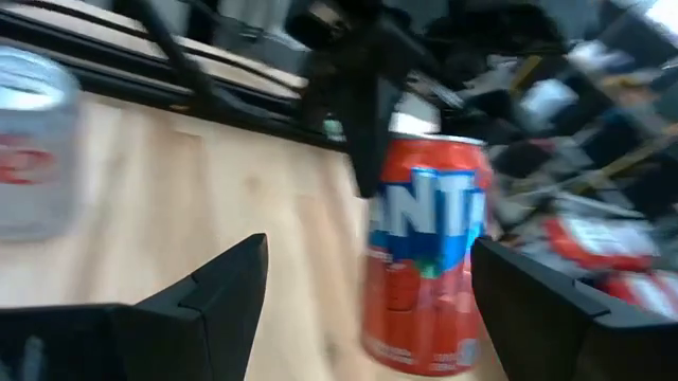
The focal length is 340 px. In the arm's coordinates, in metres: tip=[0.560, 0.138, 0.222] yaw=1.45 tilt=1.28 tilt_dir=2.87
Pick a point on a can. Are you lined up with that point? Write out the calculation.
Can: at (38, 86)
Where the gripper would land if lowered straight down: below the picture
Gap right in the picture ≈ -0.167 m
Gap up in the picture ≈ 0.114 m
Picture right, in the arm's axes = (cos(yaw), sin(yaw)) = (cos(1.45), sin(1.45)) = (0.121, 0.993)
Picture up, in the arm's axes = (-sin(yaw), cos(yaw)) = (-0.993, 0.121)
Move = gap right * picture right + gap up * picture up = -0.167 * (0.121, 0.993) + 0.114 * (-0.993, 0.121) = (-0.133, -0.152) m
Goal = tip + move = (0.560, 0.138) + (-0.133, -0.152) = (0.427, -0.014) m
Distance to move = sqrt((-0.133)^2 + (-0.152)^2) = 0.202 m
Lined up (within 0.02 m)? 0.202 >= 0.02, so no
